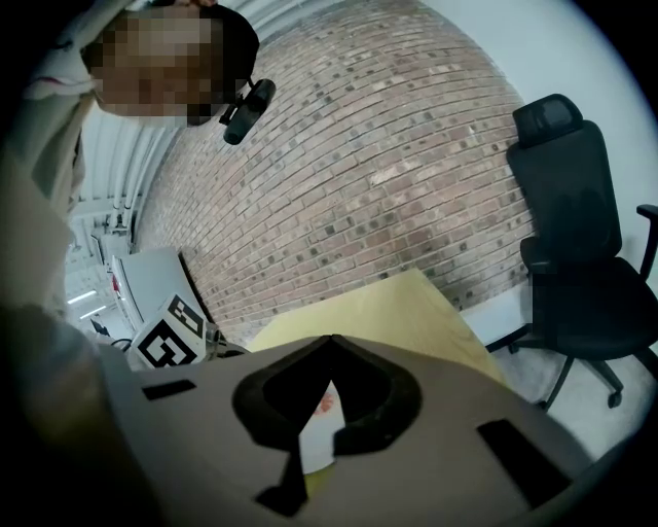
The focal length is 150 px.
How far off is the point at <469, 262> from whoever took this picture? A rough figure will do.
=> About 56 centimeters.
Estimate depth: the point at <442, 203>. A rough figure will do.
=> About 55 centimeters.
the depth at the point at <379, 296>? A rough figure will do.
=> About 40 centimeters.
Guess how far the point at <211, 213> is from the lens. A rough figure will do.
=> About 88 centimeters.
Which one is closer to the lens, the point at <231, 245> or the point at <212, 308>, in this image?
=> The point at <231, 245>.
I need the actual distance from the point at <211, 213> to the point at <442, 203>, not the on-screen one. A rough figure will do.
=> About 133 centimeters.
